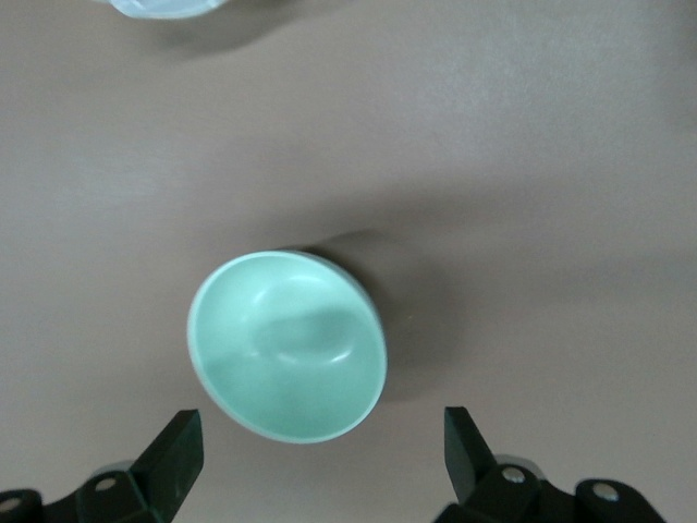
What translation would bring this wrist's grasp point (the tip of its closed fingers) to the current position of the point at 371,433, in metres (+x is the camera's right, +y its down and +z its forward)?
(0.027, 0.074, 0.166)

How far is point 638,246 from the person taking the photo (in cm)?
24.9

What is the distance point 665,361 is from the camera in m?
0.263

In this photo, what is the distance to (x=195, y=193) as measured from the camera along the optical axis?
0.311 meters

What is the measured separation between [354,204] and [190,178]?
12.5 cm

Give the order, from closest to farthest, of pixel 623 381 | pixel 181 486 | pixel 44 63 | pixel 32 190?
1. pixel 181 486
2. pixel 623 381
3. pixel 44 63
4. pixel 32 190

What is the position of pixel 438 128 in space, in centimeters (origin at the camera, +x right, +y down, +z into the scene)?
(5.4, -8.3, 25.9)

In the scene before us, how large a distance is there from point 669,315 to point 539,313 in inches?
2.91

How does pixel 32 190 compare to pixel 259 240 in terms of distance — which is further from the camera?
pixel 32 190

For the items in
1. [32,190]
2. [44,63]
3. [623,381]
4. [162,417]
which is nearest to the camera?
[623,381]

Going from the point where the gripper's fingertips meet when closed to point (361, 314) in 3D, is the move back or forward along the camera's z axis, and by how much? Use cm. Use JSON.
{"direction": "forward", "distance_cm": 13.0}

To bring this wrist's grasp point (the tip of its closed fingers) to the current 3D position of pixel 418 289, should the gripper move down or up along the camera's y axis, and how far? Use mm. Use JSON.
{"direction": "up", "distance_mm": 42}

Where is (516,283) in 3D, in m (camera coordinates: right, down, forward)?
(0.107, 0.013, 0.273)

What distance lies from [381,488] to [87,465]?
0.984 ft

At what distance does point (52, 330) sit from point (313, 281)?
0.863 ft

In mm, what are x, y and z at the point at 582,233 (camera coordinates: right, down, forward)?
(141, -18, 255)

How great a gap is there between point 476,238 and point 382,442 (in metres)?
0.177

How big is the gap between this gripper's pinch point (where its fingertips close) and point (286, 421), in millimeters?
151

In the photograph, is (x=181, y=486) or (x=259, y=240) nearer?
(x=181, y=486)

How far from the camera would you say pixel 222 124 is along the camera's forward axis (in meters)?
0.292

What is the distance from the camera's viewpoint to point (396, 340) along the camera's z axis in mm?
305

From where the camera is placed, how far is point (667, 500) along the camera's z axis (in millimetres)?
287

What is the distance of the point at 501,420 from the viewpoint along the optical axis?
30.0 cm

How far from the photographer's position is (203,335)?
0.294 m

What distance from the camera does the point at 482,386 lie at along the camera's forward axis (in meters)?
0.297

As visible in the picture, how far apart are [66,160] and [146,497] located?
311 millimetres

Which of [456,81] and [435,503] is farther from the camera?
[435,503]
